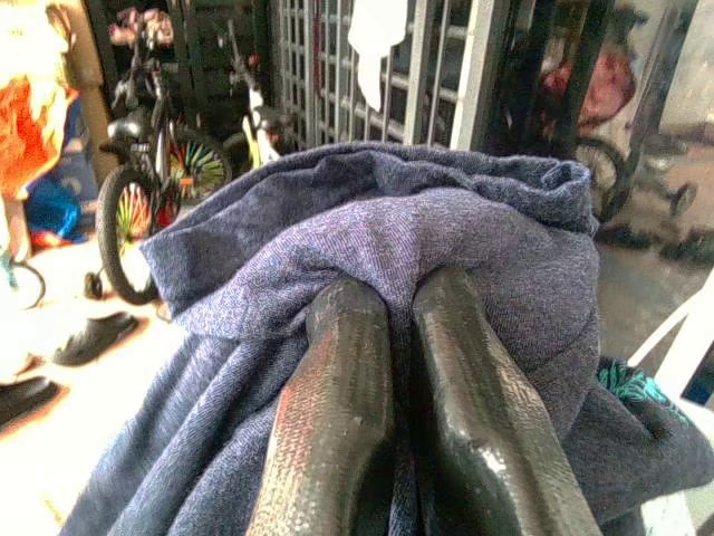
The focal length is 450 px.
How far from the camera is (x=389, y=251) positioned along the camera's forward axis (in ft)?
0.290

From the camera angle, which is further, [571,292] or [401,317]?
[571,292]

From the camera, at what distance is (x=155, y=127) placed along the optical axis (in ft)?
4.613

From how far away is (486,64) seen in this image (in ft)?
3.050

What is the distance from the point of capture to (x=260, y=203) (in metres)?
0.133

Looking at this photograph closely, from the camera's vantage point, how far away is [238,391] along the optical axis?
9.9cm

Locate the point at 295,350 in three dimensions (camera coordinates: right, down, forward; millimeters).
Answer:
(-13, 20, 97)

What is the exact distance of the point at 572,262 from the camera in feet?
0.379

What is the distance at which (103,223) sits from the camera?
1.168 meters

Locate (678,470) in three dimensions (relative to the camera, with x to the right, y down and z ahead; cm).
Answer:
(7.5, 4.9, 10.4)

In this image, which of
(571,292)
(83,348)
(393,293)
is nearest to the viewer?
(393,293)

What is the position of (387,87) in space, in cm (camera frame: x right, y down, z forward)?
(8.7, -46.3, 123.8)

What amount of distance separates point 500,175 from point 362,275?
76 mm

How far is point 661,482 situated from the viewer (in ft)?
0.333

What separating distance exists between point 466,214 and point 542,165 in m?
0.053

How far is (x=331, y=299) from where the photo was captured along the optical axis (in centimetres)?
8.4

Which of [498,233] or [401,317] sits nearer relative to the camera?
[401,317]

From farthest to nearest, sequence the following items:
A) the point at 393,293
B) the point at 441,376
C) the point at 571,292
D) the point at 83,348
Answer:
1. the point at 83,348
2. the point at 571,292
3. the point at 393,293
4. the point at 441,376

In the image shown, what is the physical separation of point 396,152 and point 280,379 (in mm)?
81

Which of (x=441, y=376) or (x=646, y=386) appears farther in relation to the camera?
(x=646, y=386)

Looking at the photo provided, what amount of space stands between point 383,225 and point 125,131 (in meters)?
1.461

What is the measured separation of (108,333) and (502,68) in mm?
1189

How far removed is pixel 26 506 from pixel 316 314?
1095mm
